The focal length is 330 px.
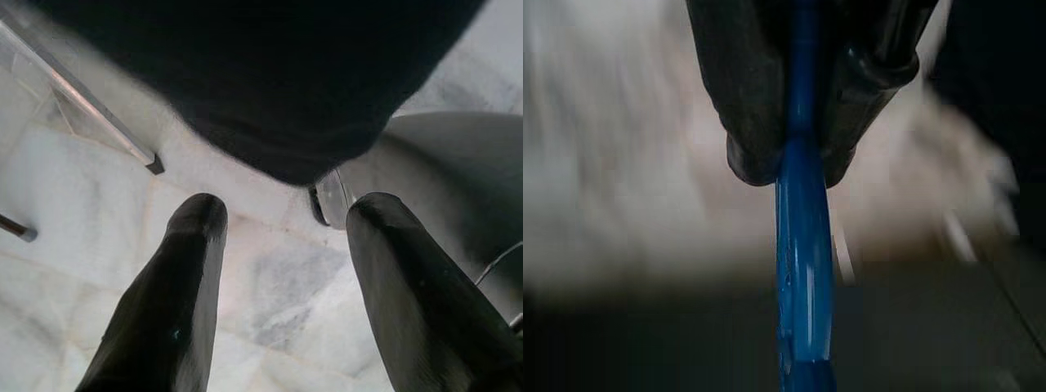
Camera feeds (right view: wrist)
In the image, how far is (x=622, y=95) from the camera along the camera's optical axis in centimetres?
77.4

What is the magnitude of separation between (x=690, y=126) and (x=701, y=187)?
0.600 feet

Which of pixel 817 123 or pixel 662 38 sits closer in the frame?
pixel 817 123

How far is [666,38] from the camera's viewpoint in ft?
2.284

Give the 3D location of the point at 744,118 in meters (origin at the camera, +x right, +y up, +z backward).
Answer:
(-0.008, 0.016, -0.065)

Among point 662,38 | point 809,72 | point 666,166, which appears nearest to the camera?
point 809,72

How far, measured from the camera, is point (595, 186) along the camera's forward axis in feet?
2.997

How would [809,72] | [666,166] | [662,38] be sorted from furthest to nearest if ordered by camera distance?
1. [666,166]
2. [662,38]
3. [809,72]

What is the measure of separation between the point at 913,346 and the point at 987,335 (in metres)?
0.187

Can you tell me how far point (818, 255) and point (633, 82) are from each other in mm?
832

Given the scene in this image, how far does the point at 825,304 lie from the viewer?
0.067m

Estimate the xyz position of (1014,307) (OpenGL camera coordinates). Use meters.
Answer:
(0.596, -0.277, -0.850)

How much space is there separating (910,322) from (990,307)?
217 millimetres

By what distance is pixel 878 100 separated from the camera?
0.205 ft

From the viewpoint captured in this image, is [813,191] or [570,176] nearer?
[813,191]

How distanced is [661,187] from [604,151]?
0.170m

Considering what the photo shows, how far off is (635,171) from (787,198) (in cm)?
92.3

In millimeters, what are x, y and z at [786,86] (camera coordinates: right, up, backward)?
(0, 22, -62)

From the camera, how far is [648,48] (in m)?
0.710

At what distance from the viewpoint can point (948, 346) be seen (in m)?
0.809

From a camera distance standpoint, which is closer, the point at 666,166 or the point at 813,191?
the point at 813,191

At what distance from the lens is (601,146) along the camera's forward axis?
2.776 feet

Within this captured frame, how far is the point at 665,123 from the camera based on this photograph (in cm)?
81.5
